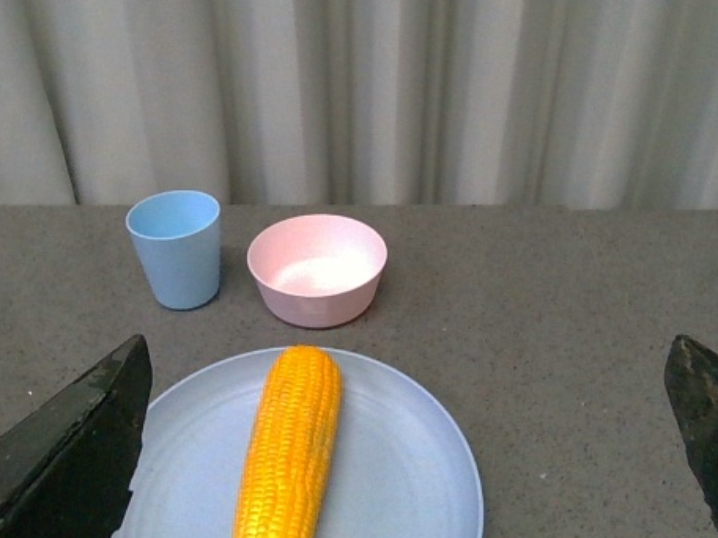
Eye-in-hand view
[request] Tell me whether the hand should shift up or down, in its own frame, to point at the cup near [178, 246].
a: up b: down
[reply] b
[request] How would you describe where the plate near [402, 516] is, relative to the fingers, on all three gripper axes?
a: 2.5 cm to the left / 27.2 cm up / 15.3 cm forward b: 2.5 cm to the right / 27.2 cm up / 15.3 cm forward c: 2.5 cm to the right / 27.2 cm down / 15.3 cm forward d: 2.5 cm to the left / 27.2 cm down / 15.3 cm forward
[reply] c
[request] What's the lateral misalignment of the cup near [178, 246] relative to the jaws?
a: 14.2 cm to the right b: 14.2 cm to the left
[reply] b
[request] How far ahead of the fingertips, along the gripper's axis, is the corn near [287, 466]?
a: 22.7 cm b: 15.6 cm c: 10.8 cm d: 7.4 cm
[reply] b
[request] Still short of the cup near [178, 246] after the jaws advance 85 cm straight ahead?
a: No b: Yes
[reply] a
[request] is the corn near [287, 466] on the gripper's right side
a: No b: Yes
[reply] a
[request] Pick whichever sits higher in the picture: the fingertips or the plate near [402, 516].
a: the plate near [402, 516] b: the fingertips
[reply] b
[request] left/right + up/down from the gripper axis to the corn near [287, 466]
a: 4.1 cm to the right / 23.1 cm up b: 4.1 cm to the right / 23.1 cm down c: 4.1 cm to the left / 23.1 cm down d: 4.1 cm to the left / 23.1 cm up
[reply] c
